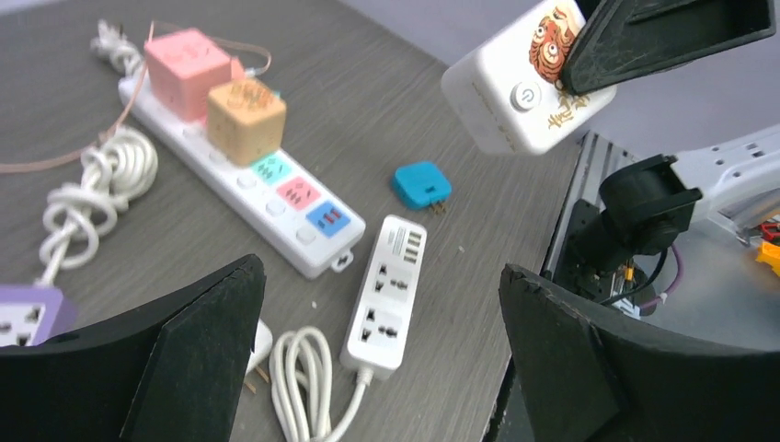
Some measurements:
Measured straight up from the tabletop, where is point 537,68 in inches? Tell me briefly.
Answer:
Its height is 10.8 inches.
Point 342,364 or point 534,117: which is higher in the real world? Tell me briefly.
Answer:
It's point 534,117.
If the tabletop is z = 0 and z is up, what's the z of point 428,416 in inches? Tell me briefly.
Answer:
Its height is 0.0 inches.
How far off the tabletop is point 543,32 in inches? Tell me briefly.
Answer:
It's 11.3 inches up.
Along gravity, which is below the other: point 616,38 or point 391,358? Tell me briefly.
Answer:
It's point 391,358.
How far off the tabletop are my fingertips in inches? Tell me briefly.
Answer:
The drop is 8.8 inches.
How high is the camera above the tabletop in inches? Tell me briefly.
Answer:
It's 13.7 inches up.
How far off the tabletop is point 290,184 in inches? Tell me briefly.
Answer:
It's 1.2 inches up.
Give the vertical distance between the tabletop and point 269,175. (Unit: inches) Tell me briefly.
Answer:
Its height is 1.2 inches.
